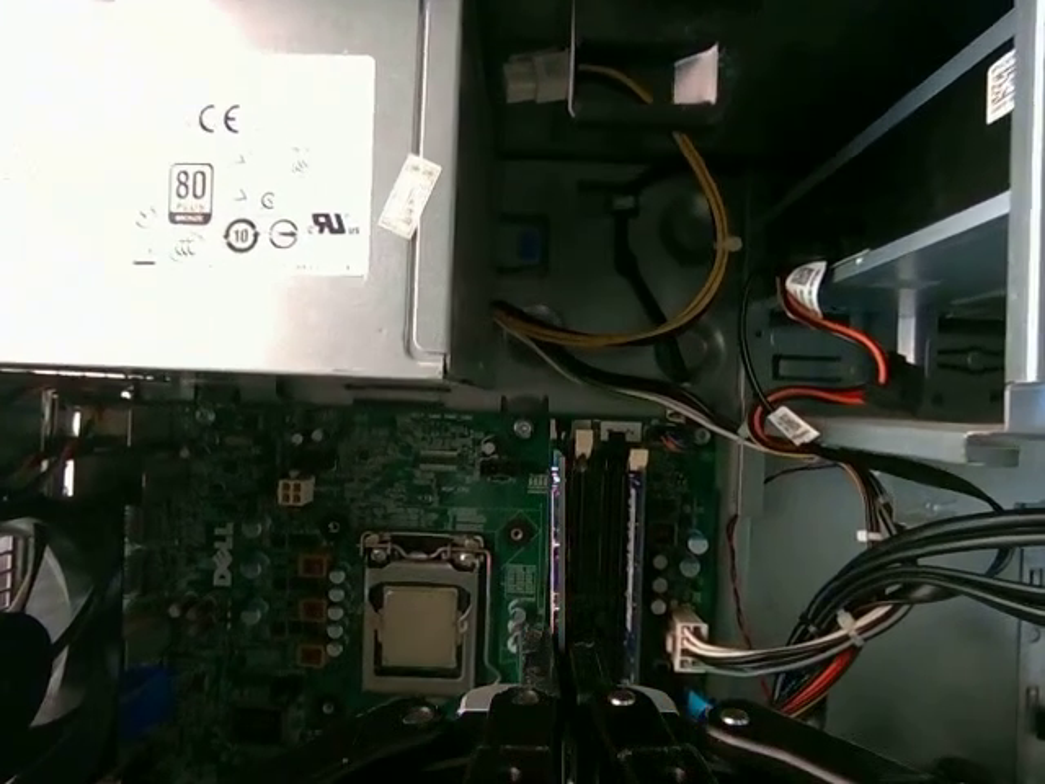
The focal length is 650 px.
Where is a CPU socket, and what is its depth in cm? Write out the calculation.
Pixel: (422, 580)
Endpoints: (364, 614), (479, 614)
Apparent span = 479 - 364 = 115 px
True span ≈ 4.6 cm
Depth = focal length * true span / apparent span = 650 * 4.6 / 115 = 26.0 cm
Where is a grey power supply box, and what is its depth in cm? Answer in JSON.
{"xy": [240, 178], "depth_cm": 12.4}
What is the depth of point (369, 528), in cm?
26.5
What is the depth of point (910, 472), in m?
0.197
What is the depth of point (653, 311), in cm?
27.4
